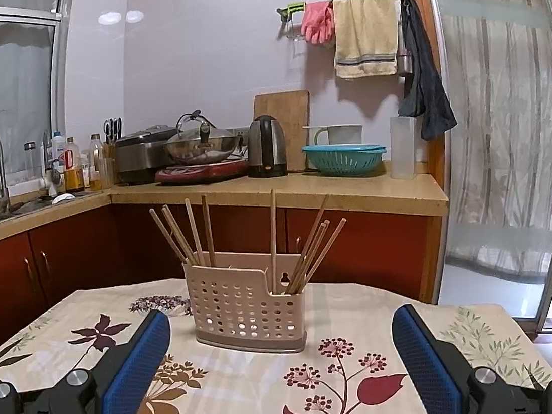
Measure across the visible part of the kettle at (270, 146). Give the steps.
Real size ≈ 13.3 cm
Opposite edges: (248, 146), (284, 146)
Size in the image = 284 − 248 = 36 px
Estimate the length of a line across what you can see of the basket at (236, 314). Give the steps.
Real size ≈ 15.8 cm
Opposite edges: (243, 349), (245, 253)
Size in the image = √((245 − 243)² + (349 − 253)²) = 96 px
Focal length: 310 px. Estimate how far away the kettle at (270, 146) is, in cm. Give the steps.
Distance from the camera = focal length × real size / size in the image = 310 × 13.3 / 36 = 114.5 cm
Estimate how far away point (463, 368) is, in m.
0.07
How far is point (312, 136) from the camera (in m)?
1.25
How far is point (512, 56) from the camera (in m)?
0.99
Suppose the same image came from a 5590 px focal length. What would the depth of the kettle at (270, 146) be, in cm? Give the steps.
Distance from the camera = focal length × real size / size in the image = 5590 × 13.3 / 36 = 2065.2 cm
